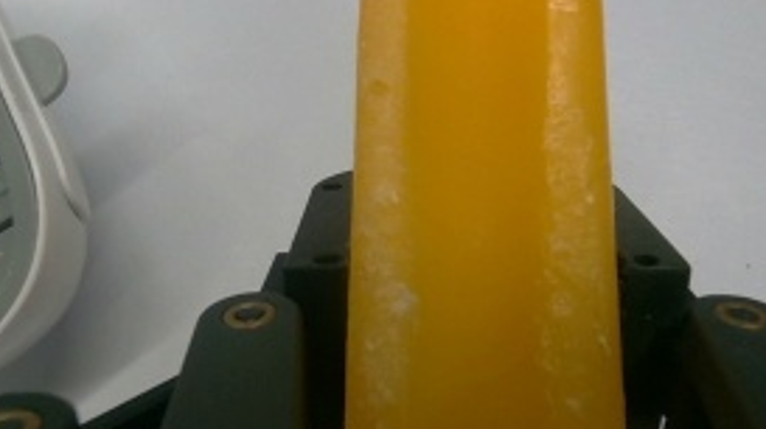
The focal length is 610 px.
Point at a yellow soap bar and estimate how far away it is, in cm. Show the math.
Pixel: (484, 391)
Edges: (352, 235), (613, 235)
Size in pixels = 613 - 352 = 261 px
True size ~ 3.2 cm
Depth = focal length * true size / size in pixels = 610 * 3.2 / 261 = 7.5 cm
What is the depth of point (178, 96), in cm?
20.3
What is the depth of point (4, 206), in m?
0.15
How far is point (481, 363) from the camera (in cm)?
7.0
